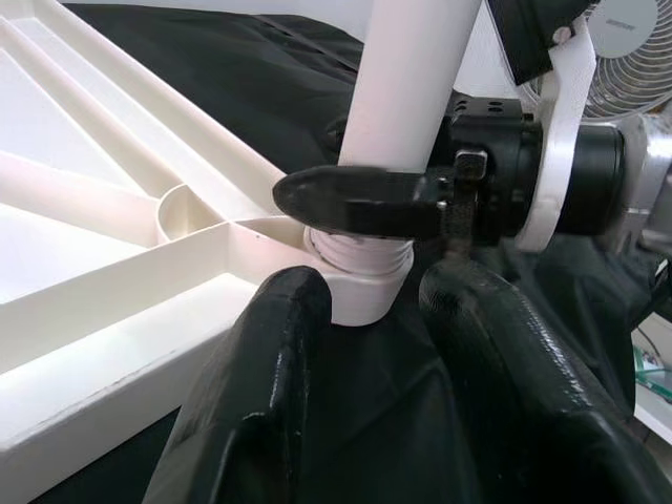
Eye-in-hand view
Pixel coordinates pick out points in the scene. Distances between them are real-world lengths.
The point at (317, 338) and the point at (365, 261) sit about 102 mm from each other.
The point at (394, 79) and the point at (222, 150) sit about 118 mm from each other.
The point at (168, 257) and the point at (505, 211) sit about 132 mm from each other.
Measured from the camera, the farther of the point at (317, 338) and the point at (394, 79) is the point at (394, 79).
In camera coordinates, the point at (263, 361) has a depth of 63 mm.
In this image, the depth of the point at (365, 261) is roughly 189 mm.
